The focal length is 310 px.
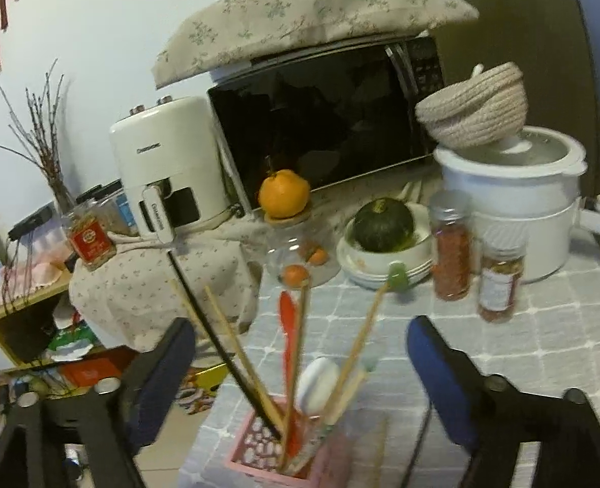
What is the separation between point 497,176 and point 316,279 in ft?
1.117

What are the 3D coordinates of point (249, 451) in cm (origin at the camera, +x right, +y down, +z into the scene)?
(-4.3, 17.6, 22.2)

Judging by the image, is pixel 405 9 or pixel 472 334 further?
pixel 405 9

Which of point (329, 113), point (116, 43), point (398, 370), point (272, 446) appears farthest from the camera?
point (116, 43)

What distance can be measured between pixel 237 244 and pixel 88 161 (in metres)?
0.598

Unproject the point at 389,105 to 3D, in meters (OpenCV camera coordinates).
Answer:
(0.165, -0.255, 0.522)

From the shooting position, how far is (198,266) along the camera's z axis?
23.96 inches

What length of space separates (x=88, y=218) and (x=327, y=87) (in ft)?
1.988

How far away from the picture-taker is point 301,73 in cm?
48.0

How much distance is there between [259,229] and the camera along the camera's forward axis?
62.5 centimetres

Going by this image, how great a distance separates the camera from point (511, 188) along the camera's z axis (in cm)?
30.4

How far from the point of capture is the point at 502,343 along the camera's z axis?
312mm

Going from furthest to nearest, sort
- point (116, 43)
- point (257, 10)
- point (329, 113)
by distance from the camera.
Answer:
point (116, 43) → point (329, 113) → point (257, 10)

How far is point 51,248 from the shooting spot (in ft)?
2.573

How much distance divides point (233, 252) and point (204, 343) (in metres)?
0.241

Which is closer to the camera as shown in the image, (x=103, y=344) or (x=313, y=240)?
(x=313, y=240)

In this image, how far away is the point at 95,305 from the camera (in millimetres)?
615

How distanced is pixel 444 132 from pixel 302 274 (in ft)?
1.053

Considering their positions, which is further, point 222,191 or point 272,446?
point 222,191

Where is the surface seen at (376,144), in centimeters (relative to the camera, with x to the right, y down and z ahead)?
(14.4, -18.6, 55.6)

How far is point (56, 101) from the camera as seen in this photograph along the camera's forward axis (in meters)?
0.662

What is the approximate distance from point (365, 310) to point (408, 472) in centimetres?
24.8

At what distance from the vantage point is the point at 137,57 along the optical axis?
0.672 metres
